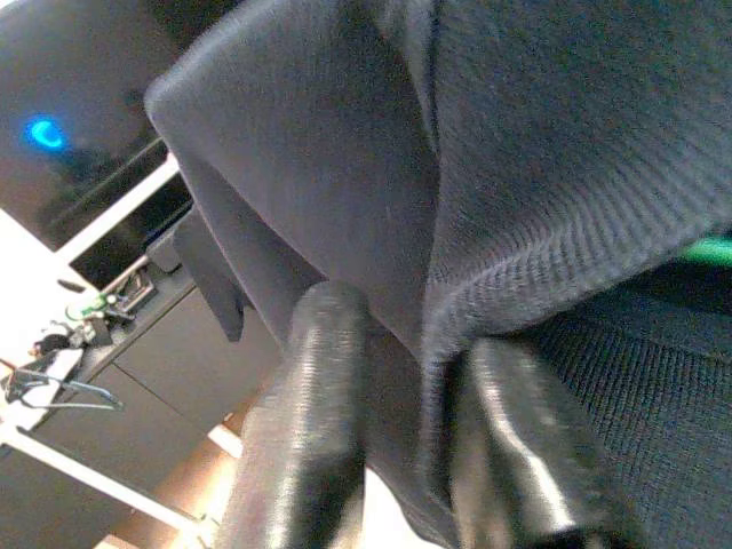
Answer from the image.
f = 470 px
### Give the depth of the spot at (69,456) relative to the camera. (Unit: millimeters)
652 mm

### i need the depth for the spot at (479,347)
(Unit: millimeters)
68 mm

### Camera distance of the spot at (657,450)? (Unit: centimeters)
9 cm

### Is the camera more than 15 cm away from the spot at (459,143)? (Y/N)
N

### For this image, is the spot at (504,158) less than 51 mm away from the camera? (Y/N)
N

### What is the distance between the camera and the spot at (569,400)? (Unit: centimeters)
6 cm

